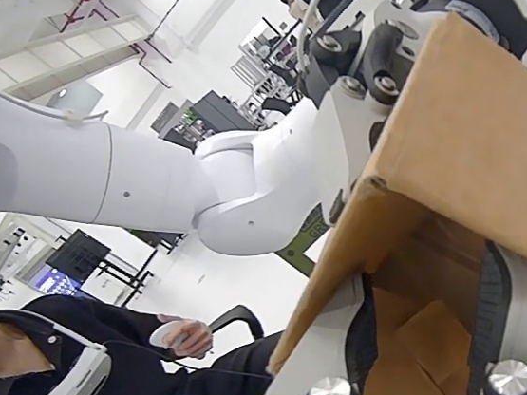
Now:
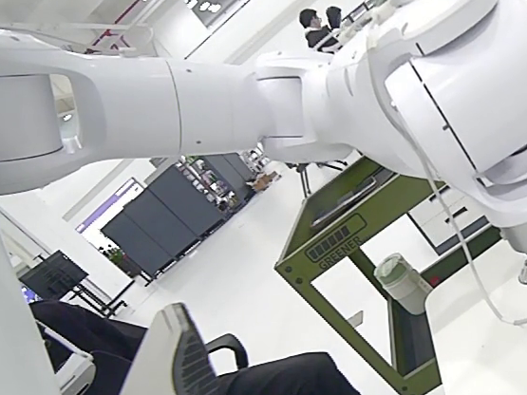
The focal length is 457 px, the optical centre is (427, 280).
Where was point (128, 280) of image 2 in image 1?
[150, 250]
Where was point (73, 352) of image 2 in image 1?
[86, 346]
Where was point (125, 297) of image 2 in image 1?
[150, 267]
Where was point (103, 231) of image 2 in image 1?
hidden
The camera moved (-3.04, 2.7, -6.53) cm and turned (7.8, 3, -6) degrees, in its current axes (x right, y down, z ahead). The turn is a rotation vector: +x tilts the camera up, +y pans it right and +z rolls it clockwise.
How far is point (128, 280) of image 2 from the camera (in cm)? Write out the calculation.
Match in image 1: (150, 250)
Lens distortion: small
With the camera's turn undone = (150, 250) rotated by (-7.8, -3, 6) degrees = (119, 281)
Shift in x = 119 - 128 = -9 px, too small to triangulate
Estimated depth ~ 529.7 cm
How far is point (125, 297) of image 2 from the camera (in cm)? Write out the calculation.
Match in image 1: (150, 267)
Lens distortion: small
With the camera's turn undone = (150, 267) rotated by (-7.8, -3, 6) degrees = (116, 299)
Shift in x = 116 - 125 = -9 px, too small to triangulate
Estimated depth ~ 527.5 cm
